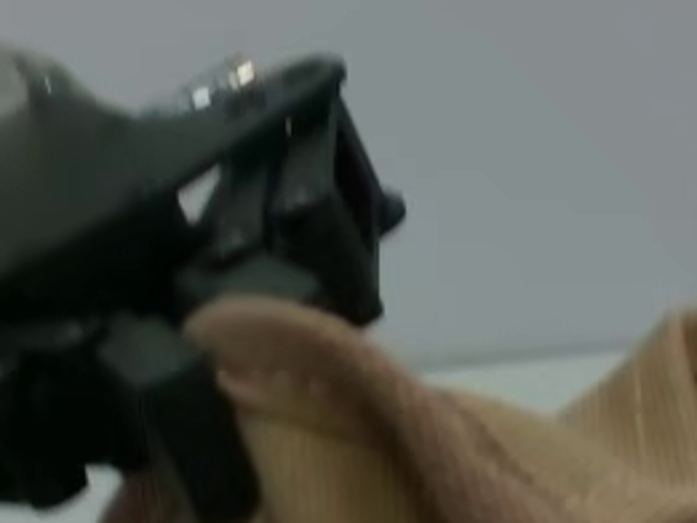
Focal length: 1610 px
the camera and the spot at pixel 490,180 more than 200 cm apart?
nope
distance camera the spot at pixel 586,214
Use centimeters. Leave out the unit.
85.5
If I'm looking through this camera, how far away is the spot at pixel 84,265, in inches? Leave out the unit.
10.2
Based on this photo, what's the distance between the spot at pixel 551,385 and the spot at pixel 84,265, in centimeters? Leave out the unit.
60.1
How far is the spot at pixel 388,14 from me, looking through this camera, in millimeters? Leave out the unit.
791
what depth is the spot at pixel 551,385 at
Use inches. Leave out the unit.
33.0
